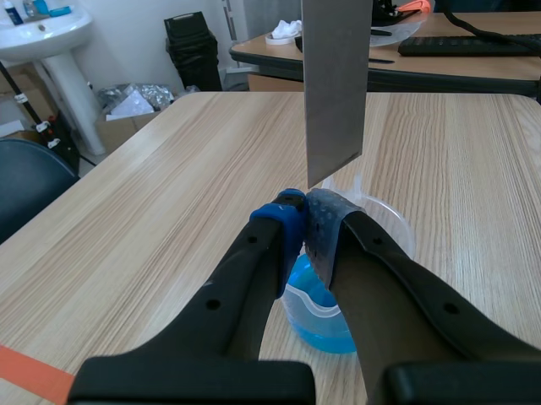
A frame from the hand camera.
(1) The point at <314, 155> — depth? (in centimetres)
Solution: The depth is 16.8 cm.
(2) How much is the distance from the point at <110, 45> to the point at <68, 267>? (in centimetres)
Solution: Straight line: 220.5 cm.
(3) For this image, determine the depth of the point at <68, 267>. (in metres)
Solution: The point at <68, 267> sits about 0.344 m away.
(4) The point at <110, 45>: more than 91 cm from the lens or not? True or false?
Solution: true
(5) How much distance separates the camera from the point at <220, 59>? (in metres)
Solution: It's roughly 2.431 m from the lens.
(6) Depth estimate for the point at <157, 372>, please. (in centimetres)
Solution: Its depth is about 4.7 cm.
